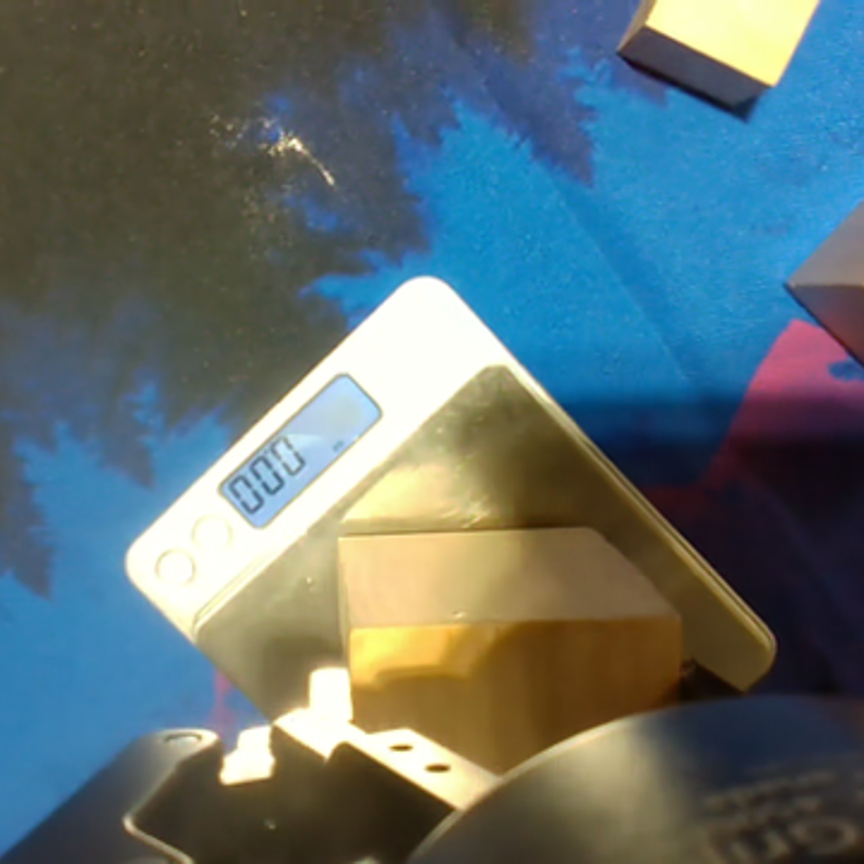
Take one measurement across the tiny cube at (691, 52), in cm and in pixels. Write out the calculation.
True size ≈ 3.7 cm
Opposite edges: (622, 52), (793, 52)
Apparent size = 793 - 622 = 171 px
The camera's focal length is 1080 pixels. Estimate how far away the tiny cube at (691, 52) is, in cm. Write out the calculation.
Distance from the camera = focal length * true size / apparent size = 1080 * 3.7 / 171 = 23.4 cm
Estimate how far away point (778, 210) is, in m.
0.257
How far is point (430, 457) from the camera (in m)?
0.258
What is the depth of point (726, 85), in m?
0.240
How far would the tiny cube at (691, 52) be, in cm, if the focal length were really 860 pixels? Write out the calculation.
Distance from the camera = focal length * true size / apparent size = 860 * 3.7 / 171 = 18.6 cm
